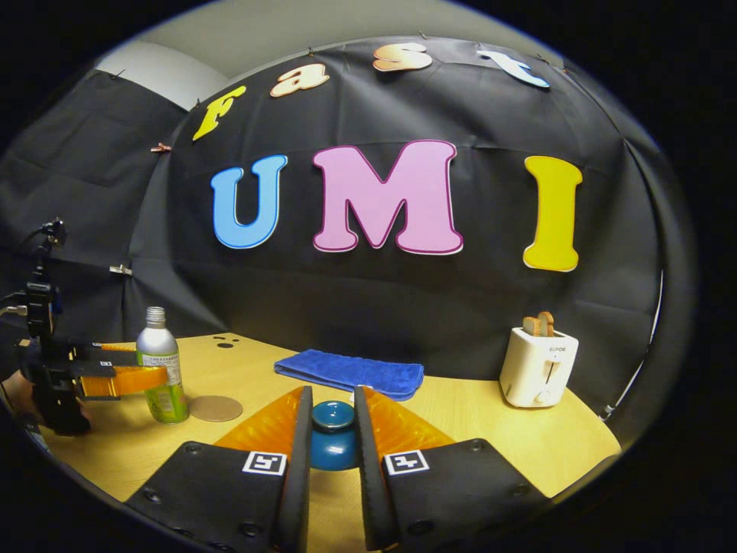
[request] How much greater is the camera distance to the surface at (x=401, y=269) than to the surface at (x=389, y=428), in centimetres? Digits only.
[reply] 51.2
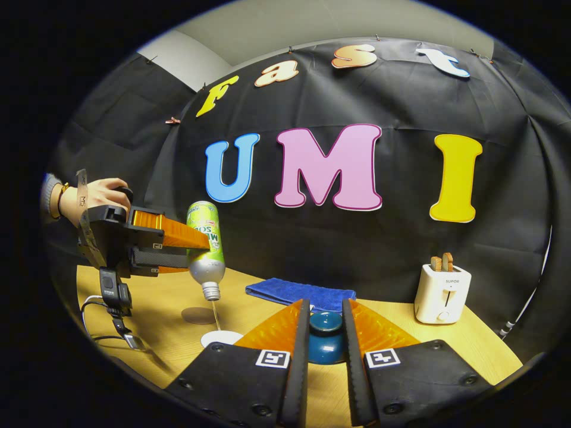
[request] How much greater is the camera distance to the surface at (x=276, y=93) than to the surface at (x=419, y=274), in centimetres? Digits only.
[reply] 28.1
